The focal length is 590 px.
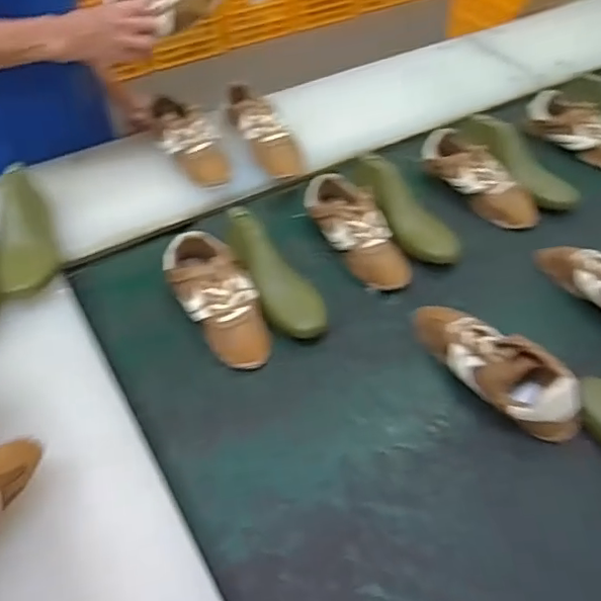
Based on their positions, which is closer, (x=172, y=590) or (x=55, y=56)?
(x=172, y=590)

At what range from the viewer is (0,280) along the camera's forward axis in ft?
2.652

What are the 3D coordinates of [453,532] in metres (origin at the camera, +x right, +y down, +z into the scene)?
(0.163, 0.247, 0.628)

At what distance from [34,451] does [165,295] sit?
1.053 ft

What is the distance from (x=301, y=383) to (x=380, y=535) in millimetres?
212

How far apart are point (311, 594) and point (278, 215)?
0.605 metres

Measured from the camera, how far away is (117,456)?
2.077 feet

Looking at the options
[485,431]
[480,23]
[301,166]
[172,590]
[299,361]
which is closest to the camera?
[172,590]

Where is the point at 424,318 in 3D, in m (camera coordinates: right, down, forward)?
(0.169, 0.024, 0.807)

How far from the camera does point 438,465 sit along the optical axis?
0.679 meters

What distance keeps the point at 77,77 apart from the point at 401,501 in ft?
2.599

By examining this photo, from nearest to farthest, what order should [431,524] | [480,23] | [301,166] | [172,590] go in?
1. [172,590]
2. [431,524]
3. [301,166]
4. [480,23]

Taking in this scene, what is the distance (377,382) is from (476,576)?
25.0 centimetres

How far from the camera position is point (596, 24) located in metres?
1.471

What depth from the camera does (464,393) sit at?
747 millimetres

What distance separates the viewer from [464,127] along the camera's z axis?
108.0cm

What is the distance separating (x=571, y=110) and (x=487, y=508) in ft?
2.660

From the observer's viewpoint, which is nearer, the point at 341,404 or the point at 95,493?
the point at 95,493

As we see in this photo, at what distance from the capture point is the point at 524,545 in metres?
0.612

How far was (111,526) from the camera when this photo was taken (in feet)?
1.931

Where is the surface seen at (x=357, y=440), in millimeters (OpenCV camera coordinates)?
(67, 165, 696)

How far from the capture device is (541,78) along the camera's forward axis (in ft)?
3.969

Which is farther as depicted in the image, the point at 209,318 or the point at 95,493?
the point at 209,318
